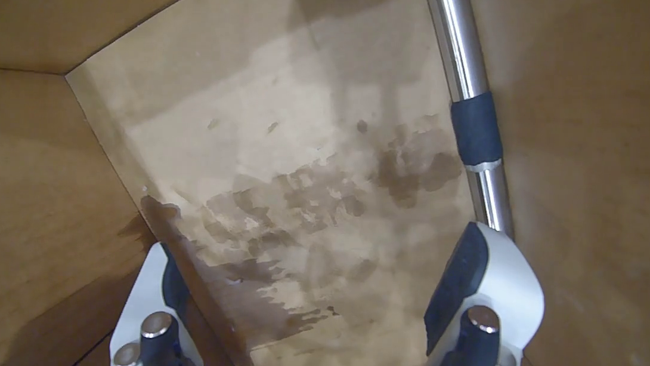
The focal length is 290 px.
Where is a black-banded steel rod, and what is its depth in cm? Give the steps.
Position in the image: (473, 114)
Opposite edges: (444, 70), (483, 60)
Span in pixels = √((483 − 444)² + (70 − 60)²) = 40 px
True span ≈ 1.8 cm
Depth = focal length × true span / span in pixels = 290 × 1.8 / 40 = 13.1 cm
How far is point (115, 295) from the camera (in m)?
0.163
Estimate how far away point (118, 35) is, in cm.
15.5
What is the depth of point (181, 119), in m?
0.168
